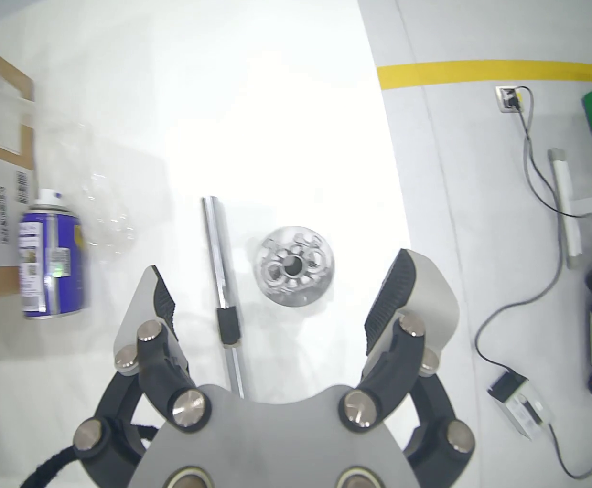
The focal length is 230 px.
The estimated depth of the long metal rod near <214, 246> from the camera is 213 millimeters.
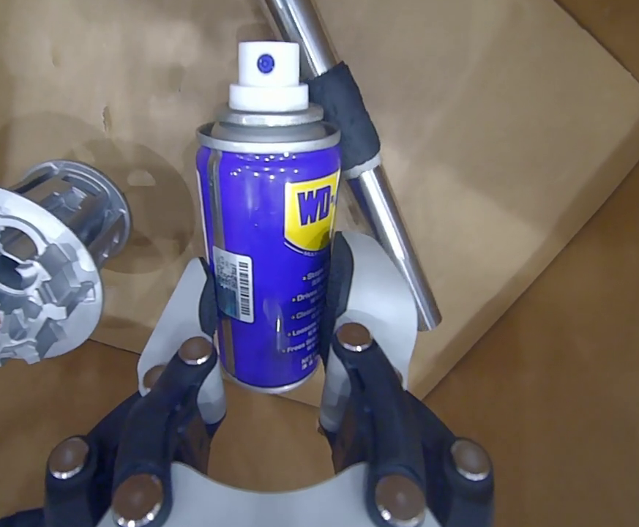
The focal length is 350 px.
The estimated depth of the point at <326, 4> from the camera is 113 millimeters.
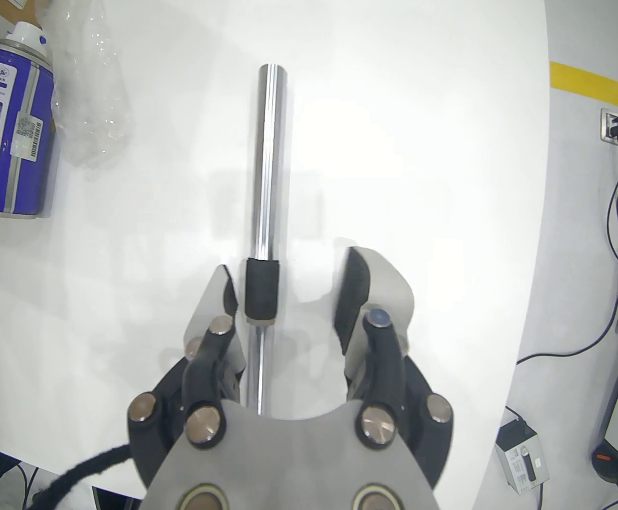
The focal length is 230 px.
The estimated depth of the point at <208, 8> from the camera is 235 millimeters.
